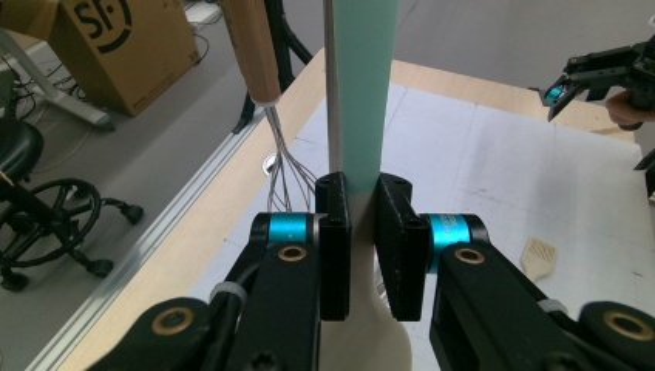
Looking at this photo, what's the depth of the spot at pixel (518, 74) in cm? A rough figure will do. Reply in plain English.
Along the camera's viewing axis, the spot at pixel (518, 74) is 162 centimetres out.
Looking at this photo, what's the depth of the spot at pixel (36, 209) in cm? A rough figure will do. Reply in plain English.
Along the camera's viewing axis, the spot at pixel (36, 209) is 100 centimetres out.
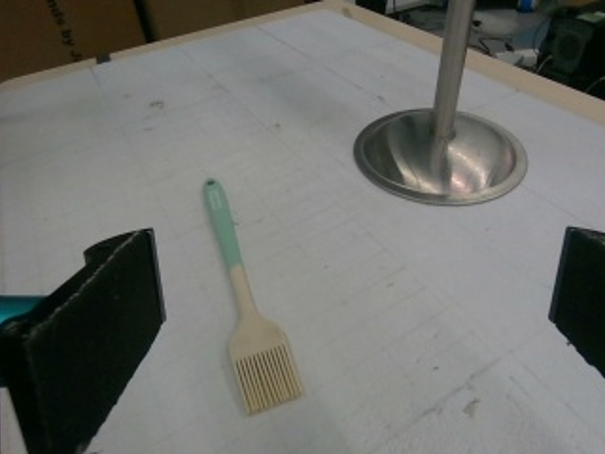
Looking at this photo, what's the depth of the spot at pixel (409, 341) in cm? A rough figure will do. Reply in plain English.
Along the camera's viewing axis, the spot at pixel (409, 341) is 23 centimetres out.
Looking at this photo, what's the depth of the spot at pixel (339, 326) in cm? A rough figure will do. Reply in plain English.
Along the camera's viewing axis, the spot at pixel (339, 326) is 24 centimetres out.
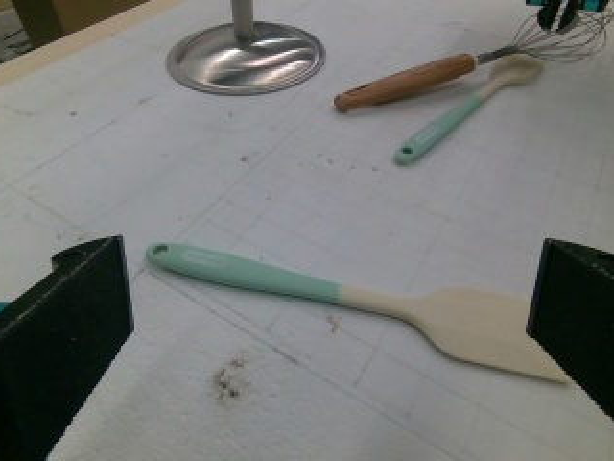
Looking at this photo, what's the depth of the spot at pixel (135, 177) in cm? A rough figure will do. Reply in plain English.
Along the camera's viewing axis, the spot at pixel (135, 177) is 27 centimetres out.
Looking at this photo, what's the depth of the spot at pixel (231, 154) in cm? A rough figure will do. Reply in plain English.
Along the camera's viewing axis, the spot at pixel (231, 154) is 29 centimetres out.
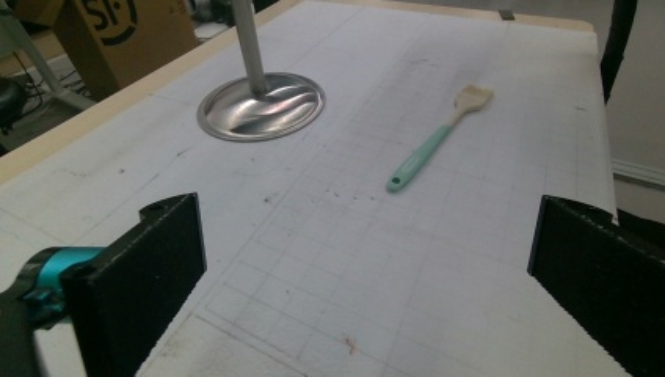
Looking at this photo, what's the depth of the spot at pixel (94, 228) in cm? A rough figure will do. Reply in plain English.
Along the camera's viewing axis, the spot at pixel (94, 228) is 28 centimetres out.
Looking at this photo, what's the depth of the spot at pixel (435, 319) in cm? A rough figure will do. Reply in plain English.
Along the camera's viewing axis, the spot at pixel (435, 319) is 21 centimetres out.
